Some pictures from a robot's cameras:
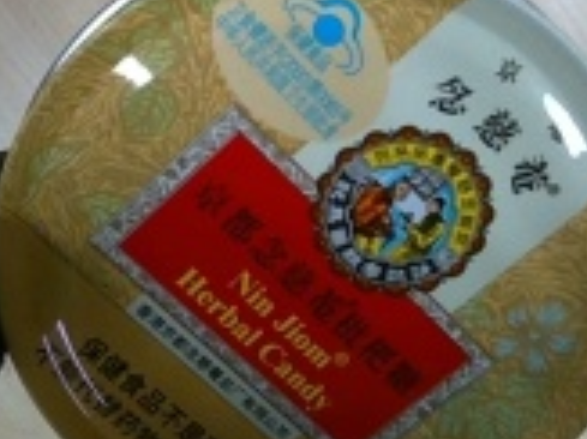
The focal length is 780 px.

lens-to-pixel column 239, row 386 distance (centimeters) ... 8
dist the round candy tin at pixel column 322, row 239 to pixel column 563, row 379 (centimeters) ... 3
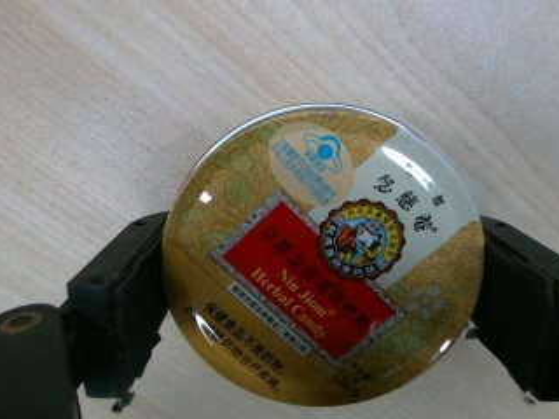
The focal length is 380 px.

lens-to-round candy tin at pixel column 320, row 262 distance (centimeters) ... 7
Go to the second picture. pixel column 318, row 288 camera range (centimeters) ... 7
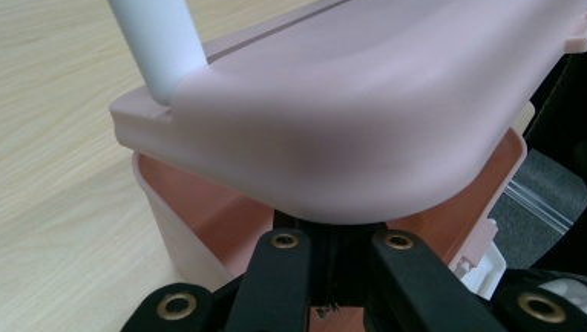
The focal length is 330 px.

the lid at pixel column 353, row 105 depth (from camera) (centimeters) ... 7
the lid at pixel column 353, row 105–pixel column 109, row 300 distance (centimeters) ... 25
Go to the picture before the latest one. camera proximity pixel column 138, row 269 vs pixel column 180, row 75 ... pixel column 138, row 269
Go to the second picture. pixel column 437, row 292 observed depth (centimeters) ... 7
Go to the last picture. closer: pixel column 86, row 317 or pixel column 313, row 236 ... pixel column 313, row 236
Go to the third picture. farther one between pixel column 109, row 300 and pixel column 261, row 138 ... pixel column 109, row 300
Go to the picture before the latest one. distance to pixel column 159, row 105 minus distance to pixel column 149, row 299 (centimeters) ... 2
